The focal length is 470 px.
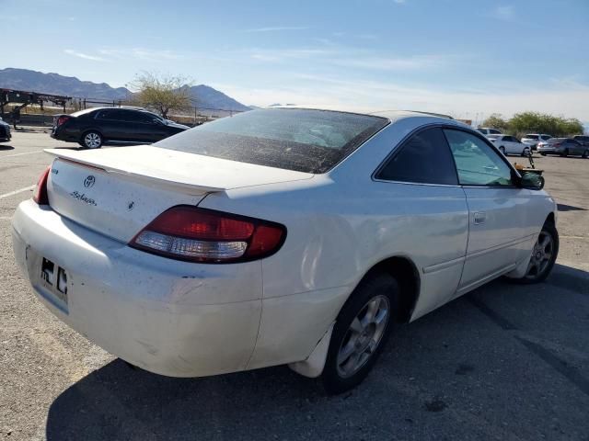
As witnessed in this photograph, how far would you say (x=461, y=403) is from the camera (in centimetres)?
257

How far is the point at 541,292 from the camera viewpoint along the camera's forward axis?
4.51 meters

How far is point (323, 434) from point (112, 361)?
1326 mm

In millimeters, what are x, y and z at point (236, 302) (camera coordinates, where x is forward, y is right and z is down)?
(1863, -229, 328)

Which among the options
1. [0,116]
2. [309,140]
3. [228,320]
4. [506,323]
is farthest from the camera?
[0,116]

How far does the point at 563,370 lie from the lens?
3025 mm

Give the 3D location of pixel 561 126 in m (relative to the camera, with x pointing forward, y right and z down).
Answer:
(60.91, 34.79, -12.28)

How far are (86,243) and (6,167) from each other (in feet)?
29.7

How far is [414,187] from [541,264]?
277cm

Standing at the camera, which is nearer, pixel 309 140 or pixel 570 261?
pixel 309 140

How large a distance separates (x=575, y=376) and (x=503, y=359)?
0.42 metres

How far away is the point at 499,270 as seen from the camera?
3.87 m

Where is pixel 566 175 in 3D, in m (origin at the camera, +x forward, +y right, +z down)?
(18.58, 10.80, -1.77)

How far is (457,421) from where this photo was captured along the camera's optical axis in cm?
242

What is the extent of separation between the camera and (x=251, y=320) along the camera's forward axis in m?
1.92

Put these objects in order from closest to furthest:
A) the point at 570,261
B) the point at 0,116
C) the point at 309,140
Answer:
the point at 309,140 < the point at 570,261 < the point at 0,116

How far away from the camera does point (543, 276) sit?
15.6 ft

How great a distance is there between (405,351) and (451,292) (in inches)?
20.6

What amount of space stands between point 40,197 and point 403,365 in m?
2.39

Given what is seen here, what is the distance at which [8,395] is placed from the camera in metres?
2.33

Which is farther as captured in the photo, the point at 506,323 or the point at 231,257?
the point at 506,323

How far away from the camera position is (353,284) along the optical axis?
2.29 m

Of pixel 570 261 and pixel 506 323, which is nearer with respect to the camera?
pixel 506 323
